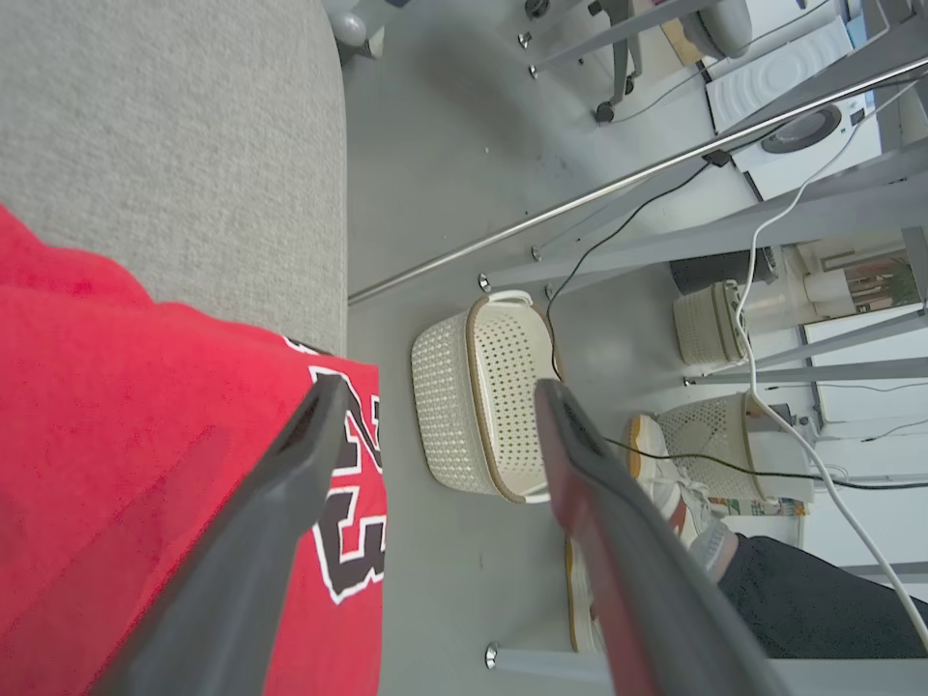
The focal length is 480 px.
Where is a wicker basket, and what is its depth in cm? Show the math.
Position in the image: (712, 344)
Edges: (703, 290), (714, 366)
Size in the image = sqrt((714 - 703)^2 + (366 - 290)^2) = 77 px
Actual size: about 30.8 cm
Distance from the camera = focal length * actual size / size in the image = 480 * 30.8 / 77 = 192.0 cm
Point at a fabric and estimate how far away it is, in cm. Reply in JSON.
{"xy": [136, 117], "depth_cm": 17.6}
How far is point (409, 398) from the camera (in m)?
0.833
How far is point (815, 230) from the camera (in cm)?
57.8
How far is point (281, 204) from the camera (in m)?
0.228
